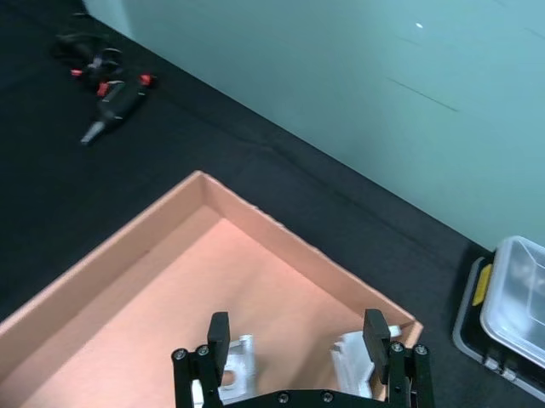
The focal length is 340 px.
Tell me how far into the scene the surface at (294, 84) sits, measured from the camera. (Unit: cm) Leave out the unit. 67.8
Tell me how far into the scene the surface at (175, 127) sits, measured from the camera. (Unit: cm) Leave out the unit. 35.6
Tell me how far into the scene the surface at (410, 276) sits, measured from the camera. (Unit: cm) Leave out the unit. 28.5
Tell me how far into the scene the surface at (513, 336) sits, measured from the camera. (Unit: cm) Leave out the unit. 21.4
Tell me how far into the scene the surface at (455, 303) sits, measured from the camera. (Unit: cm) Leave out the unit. 27.6
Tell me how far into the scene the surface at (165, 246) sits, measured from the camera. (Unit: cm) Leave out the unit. 27.4
